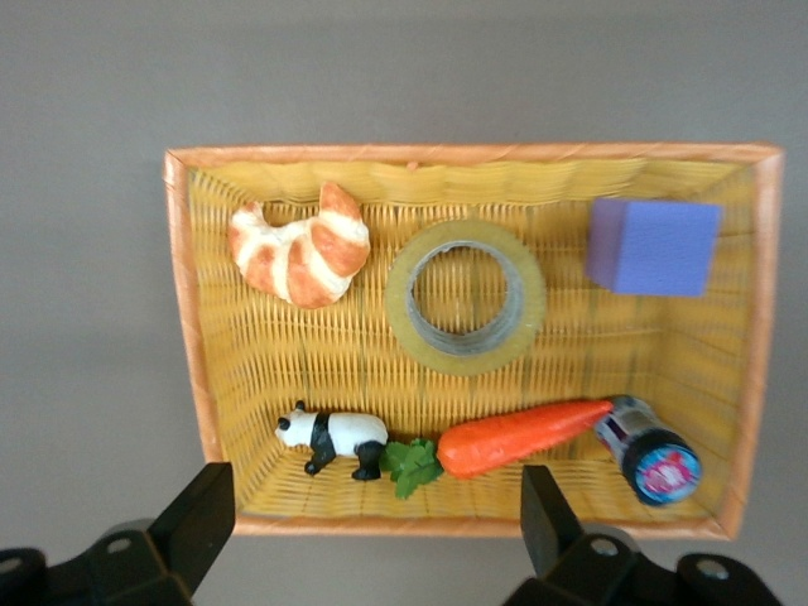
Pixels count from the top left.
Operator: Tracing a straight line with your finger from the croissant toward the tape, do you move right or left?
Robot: right
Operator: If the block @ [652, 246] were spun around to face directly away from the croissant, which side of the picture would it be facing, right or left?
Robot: right
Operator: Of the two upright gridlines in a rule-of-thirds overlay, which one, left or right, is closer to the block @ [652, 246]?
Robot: right
